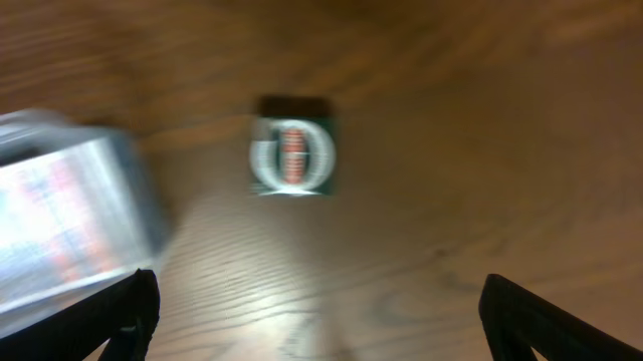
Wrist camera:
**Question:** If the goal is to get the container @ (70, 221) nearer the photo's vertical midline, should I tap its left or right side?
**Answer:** Left.

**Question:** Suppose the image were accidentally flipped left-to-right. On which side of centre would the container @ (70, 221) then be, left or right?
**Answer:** Right.

